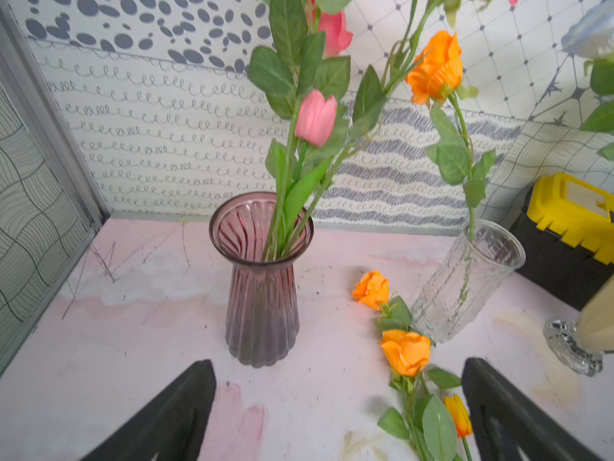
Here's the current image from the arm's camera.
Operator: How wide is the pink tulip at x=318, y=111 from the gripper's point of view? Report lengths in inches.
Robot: roughly 1.2in
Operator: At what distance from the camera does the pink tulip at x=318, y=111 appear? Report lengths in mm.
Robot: roughly 228mm
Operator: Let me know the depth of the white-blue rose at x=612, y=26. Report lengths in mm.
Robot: roughly 249mm
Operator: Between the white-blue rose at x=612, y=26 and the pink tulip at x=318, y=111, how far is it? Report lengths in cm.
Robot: roughly 28.8cm
